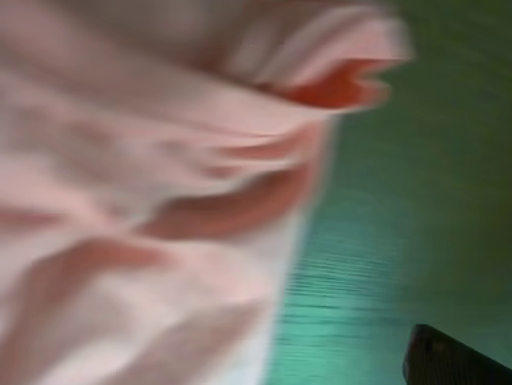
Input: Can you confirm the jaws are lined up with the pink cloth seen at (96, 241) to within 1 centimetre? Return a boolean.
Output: false
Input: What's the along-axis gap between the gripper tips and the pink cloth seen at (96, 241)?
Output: Estimated 0.039 metres.
